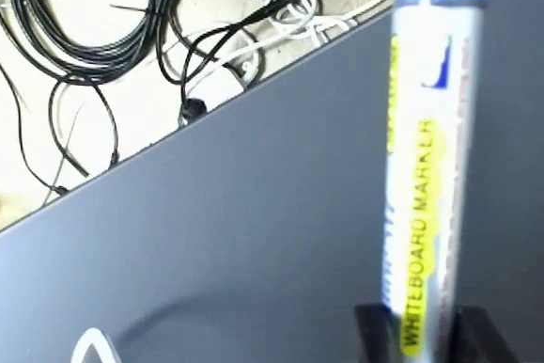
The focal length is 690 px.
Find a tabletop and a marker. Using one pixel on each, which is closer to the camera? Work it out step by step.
Tabletop: at (257, 207), depth ~ 28.3 cm
Marker: at (433, 189), depth ~ 14.8 cm
Depths: 14.8 < 28.3
Closer: marker
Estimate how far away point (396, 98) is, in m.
0.14
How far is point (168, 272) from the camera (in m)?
0.30
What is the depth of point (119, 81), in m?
1.27
